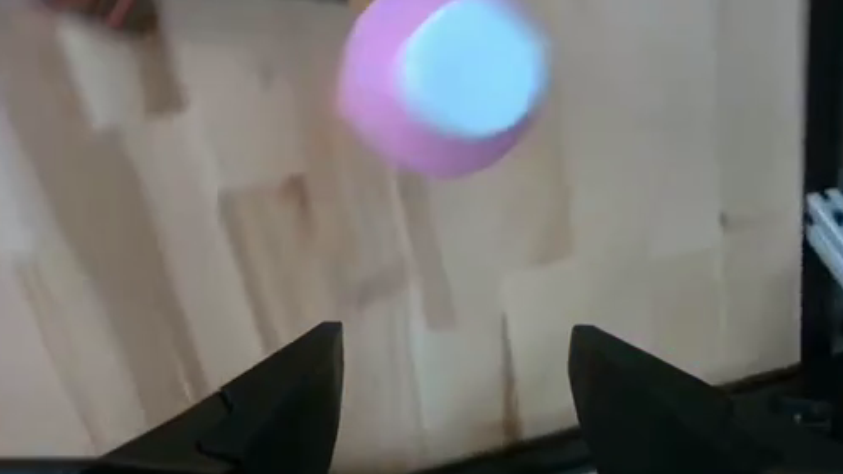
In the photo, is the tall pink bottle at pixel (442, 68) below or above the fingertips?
above
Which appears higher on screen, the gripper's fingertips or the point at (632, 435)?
the gripper's fingertips
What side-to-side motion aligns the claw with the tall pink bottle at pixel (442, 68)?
0.004 meters left
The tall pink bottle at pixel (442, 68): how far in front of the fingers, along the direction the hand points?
0.020 meters
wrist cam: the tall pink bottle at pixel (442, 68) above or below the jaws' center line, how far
0.055 meters up
